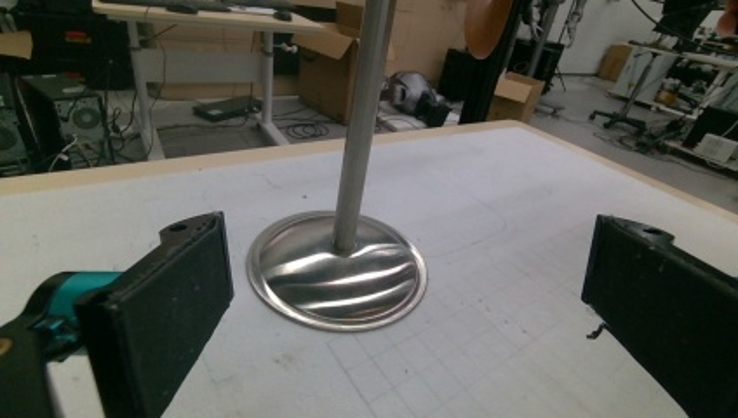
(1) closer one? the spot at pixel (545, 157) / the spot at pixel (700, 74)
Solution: the spot at pixel (545, 157)
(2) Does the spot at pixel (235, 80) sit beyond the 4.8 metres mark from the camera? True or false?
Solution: false
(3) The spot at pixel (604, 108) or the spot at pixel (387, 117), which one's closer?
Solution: the spot at pixel (387, 117)
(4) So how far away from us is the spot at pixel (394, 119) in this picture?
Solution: 2.49 metres
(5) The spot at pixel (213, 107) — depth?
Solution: 2.20 metres
